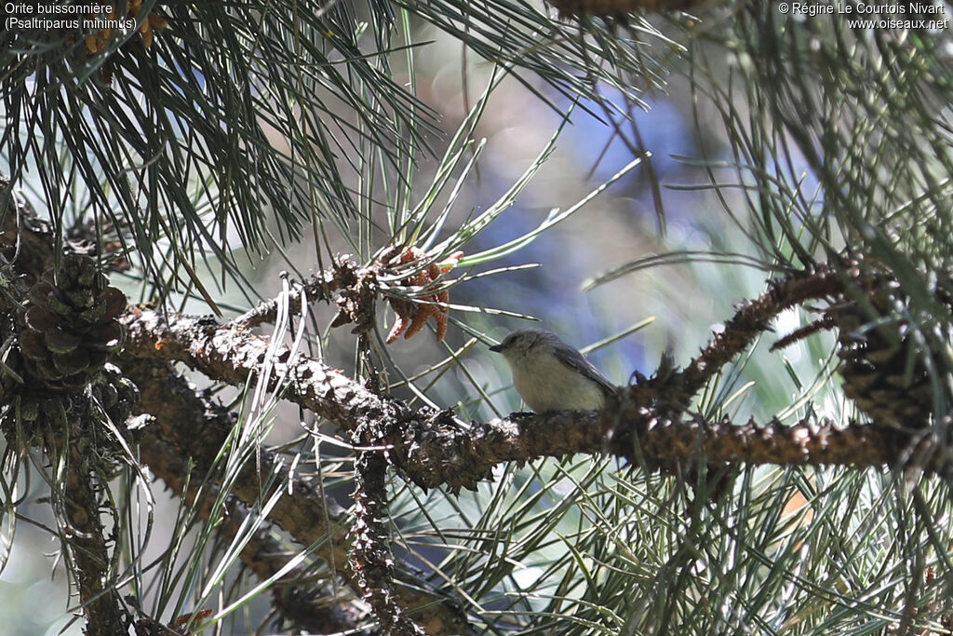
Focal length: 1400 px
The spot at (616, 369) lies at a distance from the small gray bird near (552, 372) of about 3.7 centimetres.
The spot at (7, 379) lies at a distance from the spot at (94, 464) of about 4.1 centimetres.
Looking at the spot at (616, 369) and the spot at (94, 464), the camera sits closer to the spot at (94, 464).
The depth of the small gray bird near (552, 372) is 70.0 centimetres.
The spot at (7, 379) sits 46.9 centimetres from the camera.
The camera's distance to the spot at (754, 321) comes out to 41.3 centimetres.
